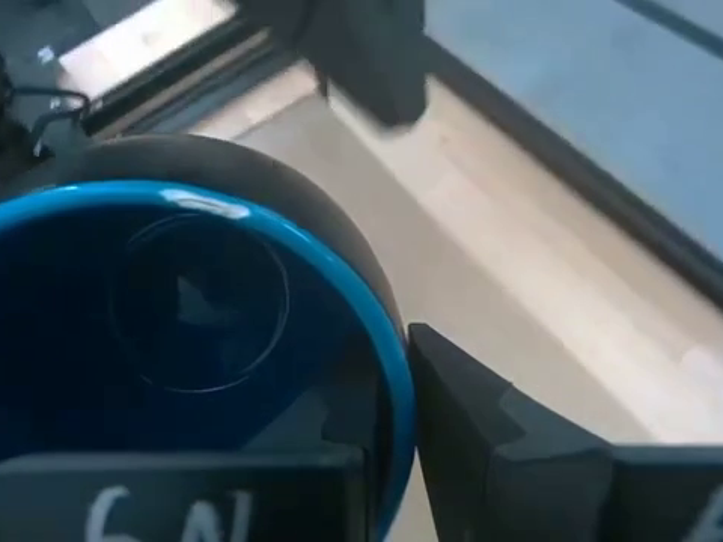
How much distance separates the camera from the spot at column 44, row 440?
Roughly 12.1 centimeters
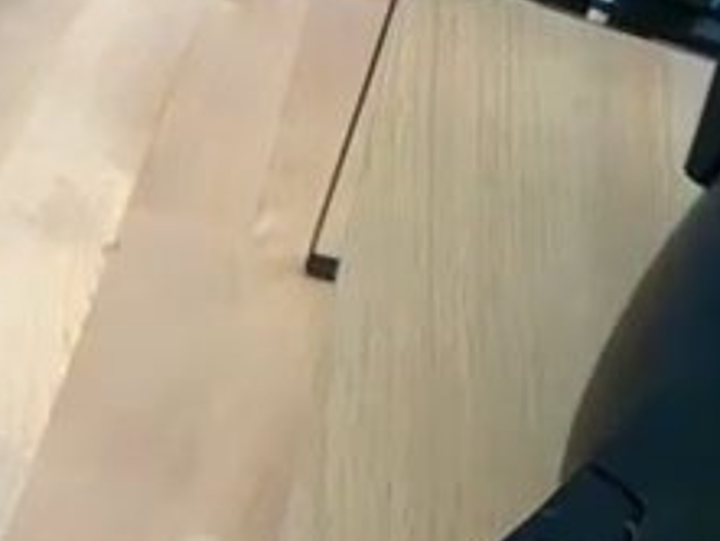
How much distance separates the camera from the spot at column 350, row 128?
Roughly 49.8 centimeters
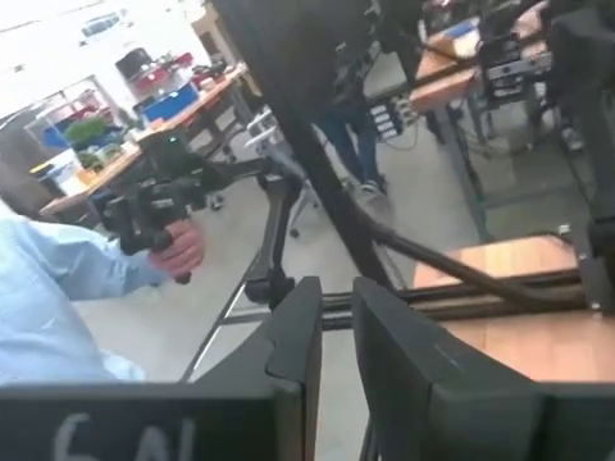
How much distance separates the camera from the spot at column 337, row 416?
Roughly 68.4 centimeters
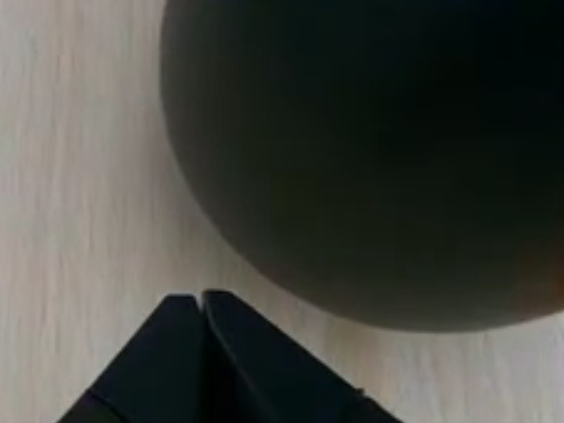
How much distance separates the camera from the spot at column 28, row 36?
Roughly 34.6 centimeters
